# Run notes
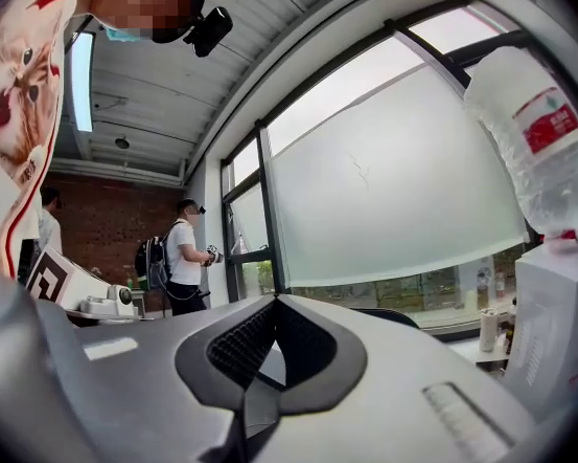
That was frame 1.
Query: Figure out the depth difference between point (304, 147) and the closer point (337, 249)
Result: 166 mm
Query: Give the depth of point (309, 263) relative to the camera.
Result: 1186 mm
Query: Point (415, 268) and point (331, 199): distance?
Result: 658 mm
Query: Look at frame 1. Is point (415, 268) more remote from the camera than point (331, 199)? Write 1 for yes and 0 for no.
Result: 0
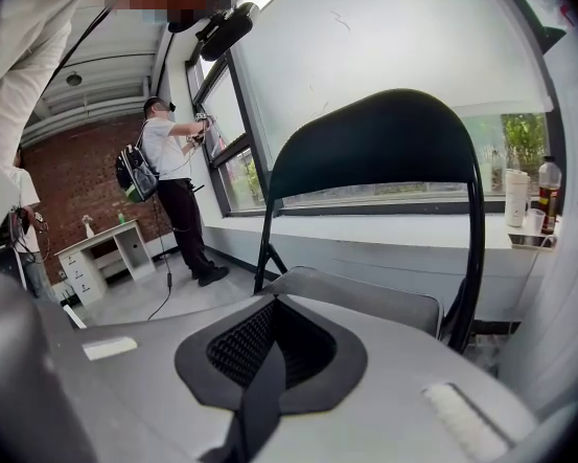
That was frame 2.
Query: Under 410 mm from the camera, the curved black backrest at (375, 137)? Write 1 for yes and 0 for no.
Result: 1
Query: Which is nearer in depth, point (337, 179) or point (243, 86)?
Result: point (337, 179)
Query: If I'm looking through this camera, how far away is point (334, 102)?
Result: 647 mm
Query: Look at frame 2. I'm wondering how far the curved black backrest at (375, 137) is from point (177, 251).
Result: 2748 mm
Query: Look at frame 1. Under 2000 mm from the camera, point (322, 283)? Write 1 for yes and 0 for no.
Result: 1
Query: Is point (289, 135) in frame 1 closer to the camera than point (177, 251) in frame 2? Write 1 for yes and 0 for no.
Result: 1
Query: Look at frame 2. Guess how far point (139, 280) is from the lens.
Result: 1423 mm
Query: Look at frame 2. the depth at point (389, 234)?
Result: 519 mm
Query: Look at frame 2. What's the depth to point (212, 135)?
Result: 1453 mm
